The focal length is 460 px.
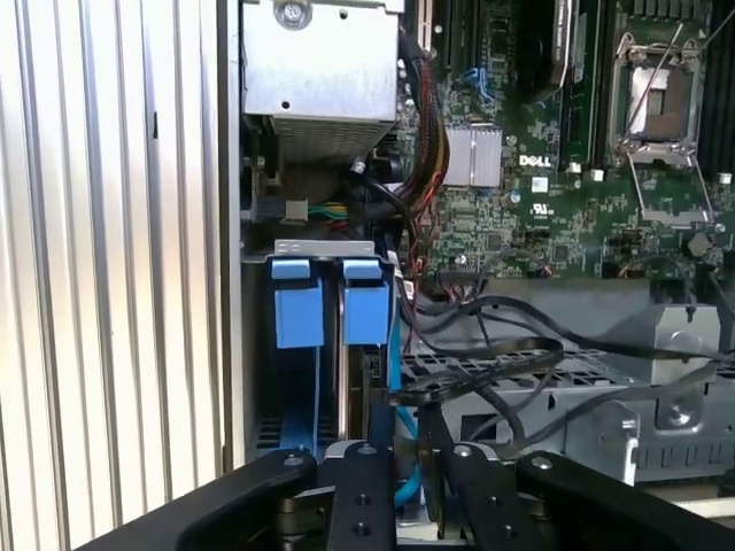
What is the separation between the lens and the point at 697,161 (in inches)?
14.82

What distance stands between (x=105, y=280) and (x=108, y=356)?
57mm

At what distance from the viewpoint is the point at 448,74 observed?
33.5 cm

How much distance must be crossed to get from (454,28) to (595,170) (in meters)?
0.152

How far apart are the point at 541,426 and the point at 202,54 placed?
34.8 cm

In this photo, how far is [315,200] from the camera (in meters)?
0.329

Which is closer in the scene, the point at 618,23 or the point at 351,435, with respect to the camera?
the point at 351,435

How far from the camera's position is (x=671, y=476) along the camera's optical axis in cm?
31.4

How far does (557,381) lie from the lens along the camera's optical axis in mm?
306

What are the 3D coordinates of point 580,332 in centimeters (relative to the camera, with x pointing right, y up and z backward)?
(18.6, -4.4, -39.5)

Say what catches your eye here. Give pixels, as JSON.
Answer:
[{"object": "black disk wire", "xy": [531, 343]}]

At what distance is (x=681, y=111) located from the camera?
0.371 metres

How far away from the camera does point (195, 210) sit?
1.101ft

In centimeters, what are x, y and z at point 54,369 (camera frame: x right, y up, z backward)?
(-22.8, -6.4, -32.9)

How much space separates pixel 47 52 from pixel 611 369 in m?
0.455

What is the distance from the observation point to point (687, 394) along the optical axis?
309 mm

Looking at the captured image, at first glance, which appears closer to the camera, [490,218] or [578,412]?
[578,412]

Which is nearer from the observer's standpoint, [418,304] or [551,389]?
[551,389]
